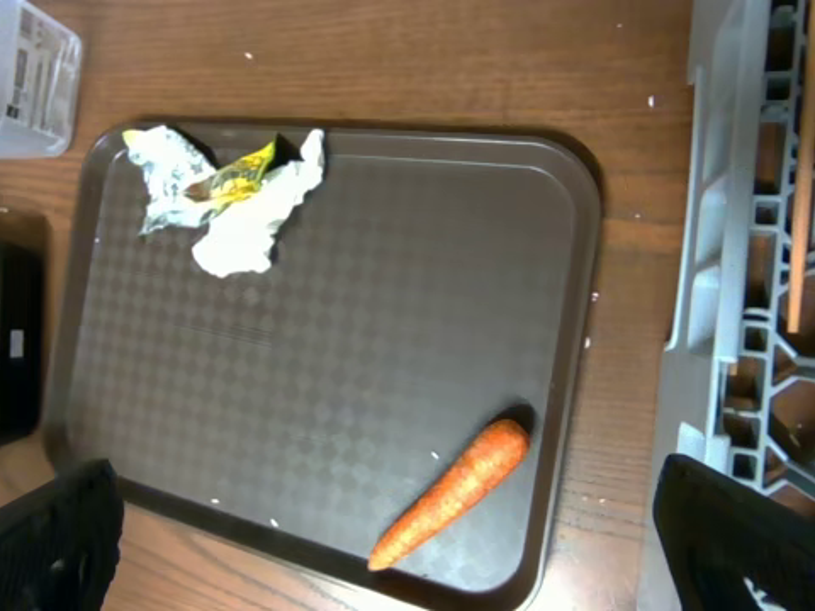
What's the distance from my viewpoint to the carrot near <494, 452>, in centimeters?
Close to 31.8cm.
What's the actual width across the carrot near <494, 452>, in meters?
Maybe 0.023m.
